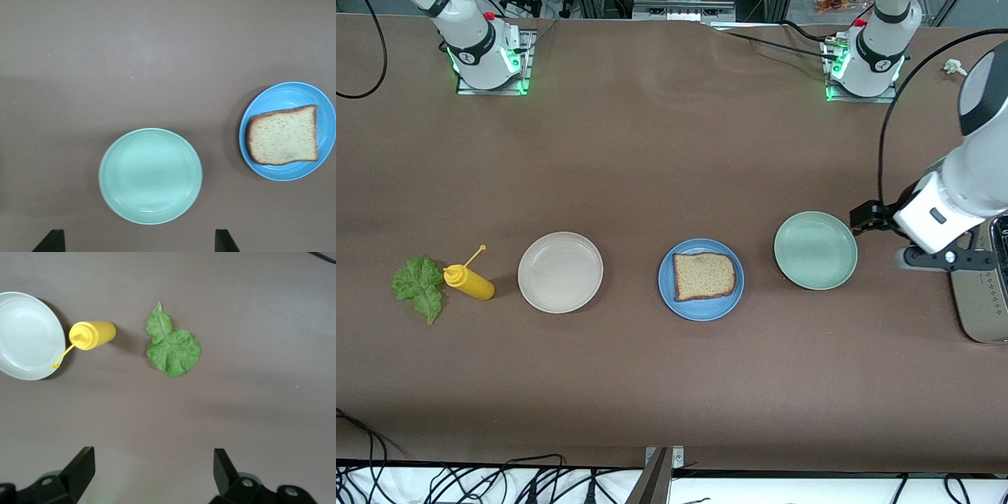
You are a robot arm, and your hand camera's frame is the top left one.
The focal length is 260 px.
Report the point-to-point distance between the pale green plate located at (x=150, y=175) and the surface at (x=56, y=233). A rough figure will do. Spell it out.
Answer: three hundred seventy-three millimetres
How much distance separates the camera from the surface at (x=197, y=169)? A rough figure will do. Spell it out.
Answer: five hundred five millimetres
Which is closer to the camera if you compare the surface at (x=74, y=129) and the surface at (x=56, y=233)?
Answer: the surface at (x=56, y=233)
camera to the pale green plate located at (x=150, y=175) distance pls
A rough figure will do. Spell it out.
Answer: five hundred nine millimetres
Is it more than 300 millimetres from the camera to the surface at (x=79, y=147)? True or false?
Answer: true
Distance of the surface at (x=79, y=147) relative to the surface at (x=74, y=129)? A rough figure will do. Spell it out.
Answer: thirty-six millimetres
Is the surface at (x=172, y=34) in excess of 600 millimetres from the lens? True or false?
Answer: false
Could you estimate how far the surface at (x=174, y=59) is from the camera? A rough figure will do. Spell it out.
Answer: four hundred eighty-four millimetres
